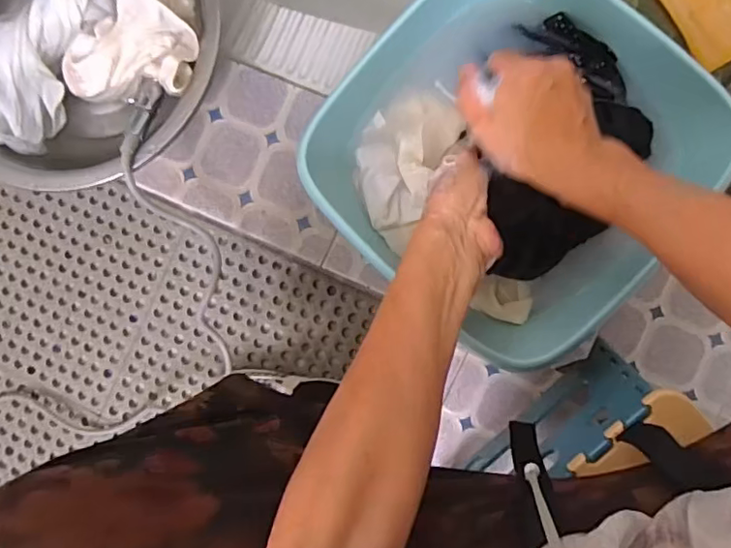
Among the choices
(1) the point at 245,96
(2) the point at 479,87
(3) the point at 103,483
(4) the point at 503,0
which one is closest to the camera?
(3) the point at 103,483

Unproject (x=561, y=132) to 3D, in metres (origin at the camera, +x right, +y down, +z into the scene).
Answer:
(0.134, -0.097, 0.384)

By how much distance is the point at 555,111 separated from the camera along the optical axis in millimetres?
385

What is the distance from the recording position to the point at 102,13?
0.601 meters

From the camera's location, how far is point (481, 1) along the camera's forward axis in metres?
0.553

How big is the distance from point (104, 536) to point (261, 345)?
44.8cm

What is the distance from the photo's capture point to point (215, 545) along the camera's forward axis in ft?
1.141

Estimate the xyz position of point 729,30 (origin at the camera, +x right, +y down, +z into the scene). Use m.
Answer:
(0.364, -0.244, 0.549)

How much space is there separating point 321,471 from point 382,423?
4.4 cm

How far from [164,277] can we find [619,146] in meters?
0.604

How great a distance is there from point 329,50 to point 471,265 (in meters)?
0.378

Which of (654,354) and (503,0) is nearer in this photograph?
(503,0)

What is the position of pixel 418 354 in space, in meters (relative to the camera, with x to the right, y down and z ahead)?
(0.035, 0.050, 0.368)

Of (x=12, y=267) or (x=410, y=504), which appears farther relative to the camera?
(x=12, y=267)

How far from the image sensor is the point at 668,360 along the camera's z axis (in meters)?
0.694

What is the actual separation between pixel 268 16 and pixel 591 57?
373 millimetres

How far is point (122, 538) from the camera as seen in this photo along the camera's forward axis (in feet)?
1.061

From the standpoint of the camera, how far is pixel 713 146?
494 mm

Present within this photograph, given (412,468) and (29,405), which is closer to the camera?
(412,468)

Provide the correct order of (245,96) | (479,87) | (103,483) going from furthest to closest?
1. (245,96)
2. (479,87)
3. (103,483)

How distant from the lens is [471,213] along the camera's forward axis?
0.414 m

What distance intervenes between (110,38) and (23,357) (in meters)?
0.476

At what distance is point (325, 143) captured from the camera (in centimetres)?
55.1
